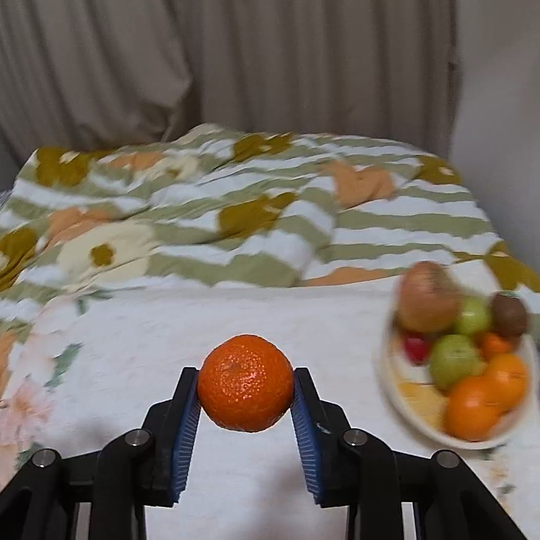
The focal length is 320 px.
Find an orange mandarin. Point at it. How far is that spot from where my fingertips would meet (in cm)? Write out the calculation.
Where the fingertips would meet: pixel (245, 386), depth ≈ 12.9 cm
Orange mandarin: pixel (245, 383), depth ≈ 10.2 cm
Ahead = object depth − fingertip depth = 10.2 − 12.9 = -2.7 cm
Right of the fingertips ≈ 0.0 cm
Down from the fingertips ≈ -0.8 cm
Total distance = √(ahead² + right² + down²) = √((-2.7)² + 0.0² + (-0.8)²) = 2.8 cm
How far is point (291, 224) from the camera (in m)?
0.649
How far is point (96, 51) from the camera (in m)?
0.863
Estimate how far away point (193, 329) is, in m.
0.357
